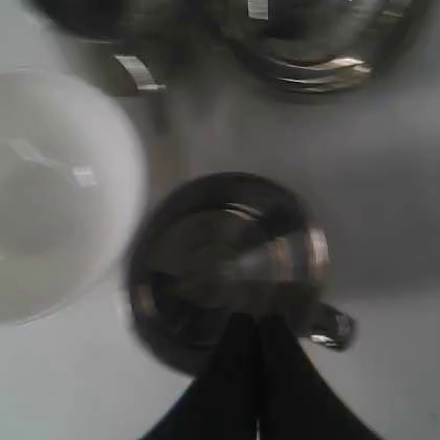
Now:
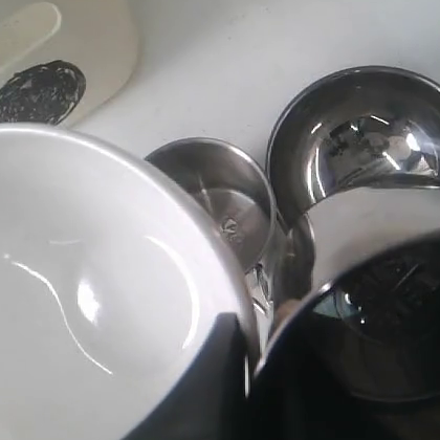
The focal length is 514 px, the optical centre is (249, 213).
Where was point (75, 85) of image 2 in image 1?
out of view
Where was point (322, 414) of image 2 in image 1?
on the gripper
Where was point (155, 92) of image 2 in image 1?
out of view
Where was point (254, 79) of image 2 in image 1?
out of view
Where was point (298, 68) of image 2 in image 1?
out of view
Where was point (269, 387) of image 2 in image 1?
on the gripper
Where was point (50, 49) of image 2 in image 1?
out of view
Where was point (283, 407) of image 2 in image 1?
on the gripper
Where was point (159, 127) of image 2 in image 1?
out of view
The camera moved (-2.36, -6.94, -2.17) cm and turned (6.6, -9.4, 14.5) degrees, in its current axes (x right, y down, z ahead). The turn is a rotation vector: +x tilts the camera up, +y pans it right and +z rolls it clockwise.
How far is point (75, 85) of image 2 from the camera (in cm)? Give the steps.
Same point in image 1: out of view, so can't triangulate
Estimated depth ≈ 33.8 cm
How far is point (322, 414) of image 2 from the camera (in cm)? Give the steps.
Same point in image 1: it moves with the camera, so can't triangulate
Estimated depth ≈ 7.6 cm
